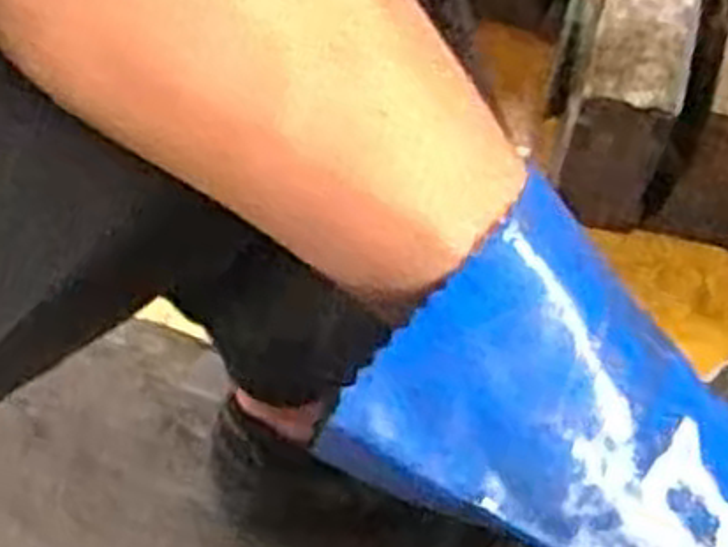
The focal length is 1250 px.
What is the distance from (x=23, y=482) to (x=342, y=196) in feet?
1.997

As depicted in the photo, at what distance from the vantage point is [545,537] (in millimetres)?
349

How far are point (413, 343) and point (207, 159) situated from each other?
7.7 cm

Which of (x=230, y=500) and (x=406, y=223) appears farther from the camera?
(x=230, y=500)

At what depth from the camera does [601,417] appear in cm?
34.1

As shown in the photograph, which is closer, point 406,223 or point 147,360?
point 406,223

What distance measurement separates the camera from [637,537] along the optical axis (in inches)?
13.74

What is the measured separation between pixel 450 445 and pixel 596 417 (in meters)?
0.040

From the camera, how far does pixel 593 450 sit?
341mm

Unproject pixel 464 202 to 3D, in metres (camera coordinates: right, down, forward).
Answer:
(0.027, -0.019, 0.343)

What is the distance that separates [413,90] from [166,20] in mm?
69

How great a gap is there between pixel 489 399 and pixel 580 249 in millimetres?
54

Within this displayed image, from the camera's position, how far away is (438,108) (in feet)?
1.140

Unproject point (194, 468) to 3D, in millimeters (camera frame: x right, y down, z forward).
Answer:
(-121, 139, 875)

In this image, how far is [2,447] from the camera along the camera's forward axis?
2.907 feet

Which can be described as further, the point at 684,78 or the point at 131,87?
the point at 684,78

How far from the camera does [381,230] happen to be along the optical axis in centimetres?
34.0

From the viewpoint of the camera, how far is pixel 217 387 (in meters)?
0.894

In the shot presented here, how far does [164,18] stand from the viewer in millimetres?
322

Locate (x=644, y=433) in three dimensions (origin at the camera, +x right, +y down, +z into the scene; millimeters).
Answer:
(77, 44, 346)

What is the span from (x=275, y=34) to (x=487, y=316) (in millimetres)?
92
